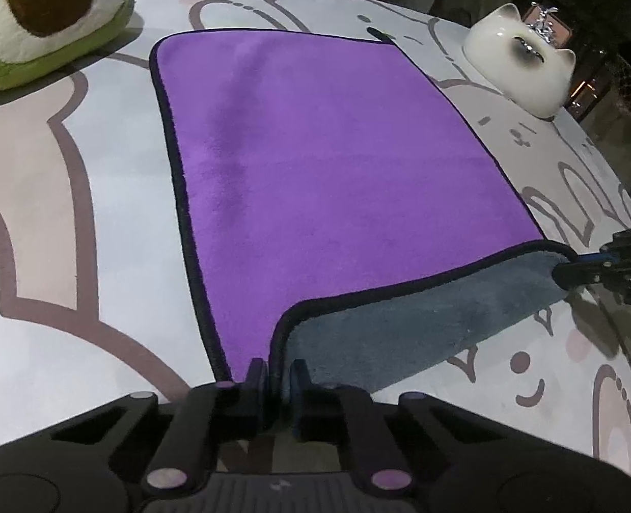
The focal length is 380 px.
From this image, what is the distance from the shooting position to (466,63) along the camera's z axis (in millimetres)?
480

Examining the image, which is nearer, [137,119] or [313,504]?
[313,504]

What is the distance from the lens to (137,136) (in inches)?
8.60

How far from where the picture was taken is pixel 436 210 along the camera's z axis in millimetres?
264

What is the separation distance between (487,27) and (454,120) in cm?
24.7

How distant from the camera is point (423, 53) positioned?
0.437m

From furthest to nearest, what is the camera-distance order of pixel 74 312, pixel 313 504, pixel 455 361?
pixel 455 361, pixel 74 312, pixel 313 504

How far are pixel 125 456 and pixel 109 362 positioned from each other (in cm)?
9.9

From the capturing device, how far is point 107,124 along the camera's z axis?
0.712 feet

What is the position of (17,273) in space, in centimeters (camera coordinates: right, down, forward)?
(-15.1, 0.6, 15.0)

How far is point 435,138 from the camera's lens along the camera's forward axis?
31.7 centimetres

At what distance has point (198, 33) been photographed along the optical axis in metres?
0.297

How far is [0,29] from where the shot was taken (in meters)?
0.156

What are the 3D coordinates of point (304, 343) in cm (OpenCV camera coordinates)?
(-0.5, 3.9, 16.8)

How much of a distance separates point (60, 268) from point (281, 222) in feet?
0.400

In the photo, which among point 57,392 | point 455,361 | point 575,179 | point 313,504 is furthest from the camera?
point 575,179

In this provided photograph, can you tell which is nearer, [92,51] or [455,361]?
[455,361]

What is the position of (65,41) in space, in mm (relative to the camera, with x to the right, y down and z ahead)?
(-181, -168, 206)

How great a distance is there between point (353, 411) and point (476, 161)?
303 mm

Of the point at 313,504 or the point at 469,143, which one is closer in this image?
the point at 313,504

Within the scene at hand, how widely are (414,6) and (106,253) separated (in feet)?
8.615

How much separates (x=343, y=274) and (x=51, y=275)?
0.506ft

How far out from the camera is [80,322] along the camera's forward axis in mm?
152
